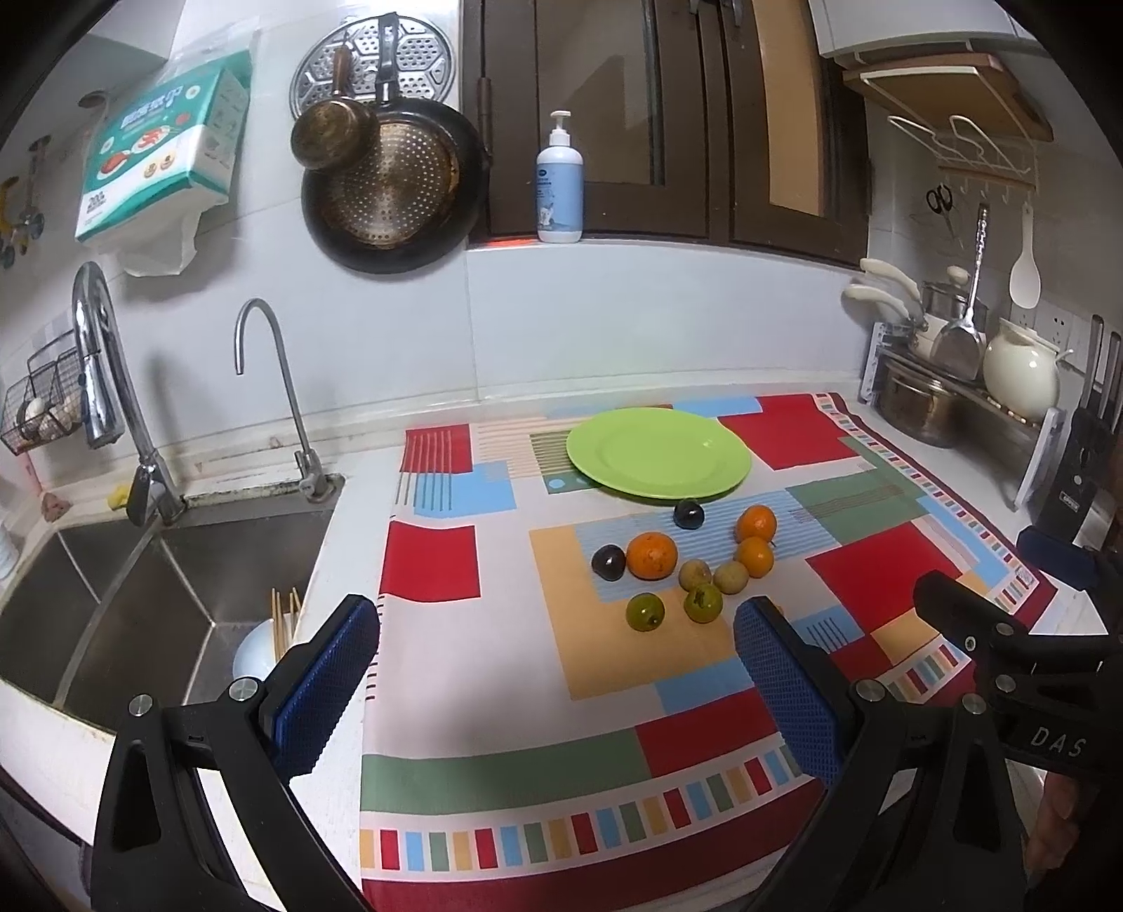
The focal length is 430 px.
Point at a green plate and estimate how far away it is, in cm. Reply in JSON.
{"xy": [665, 454], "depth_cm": 51.5}
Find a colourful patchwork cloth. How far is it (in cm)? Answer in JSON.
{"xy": [552, 755], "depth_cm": 21.9}
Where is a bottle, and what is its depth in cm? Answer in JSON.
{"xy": [559, 163], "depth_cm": 43.5}
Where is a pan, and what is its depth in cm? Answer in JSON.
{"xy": [395, 210], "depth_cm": 39.1}
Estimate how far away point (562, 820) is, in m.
0.18
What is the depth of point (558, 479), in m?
0.48
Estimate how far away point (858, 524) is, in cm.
38.6
